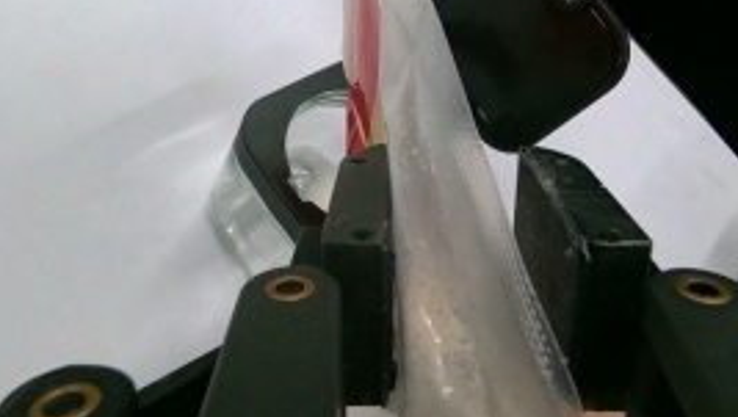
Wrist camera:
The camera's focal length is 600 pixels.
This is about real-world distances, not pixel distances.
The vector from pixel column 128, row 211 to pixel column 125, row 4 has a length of 110 millimeters.
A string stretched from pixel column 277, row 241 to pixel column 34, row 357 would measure 104 millimeters.
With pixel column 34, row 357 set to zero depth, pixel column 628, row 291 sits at -158 millimeters.
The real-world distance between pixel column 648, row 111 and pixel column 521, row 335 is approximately 404 millimeters.
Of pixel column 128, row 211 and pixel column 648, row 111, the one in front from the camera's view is pixel column 128, row 211.
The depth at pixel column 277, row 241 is 233 millimeters.
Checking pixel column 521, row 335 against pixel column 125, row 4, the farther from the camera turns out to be pixel column 125, row 4.
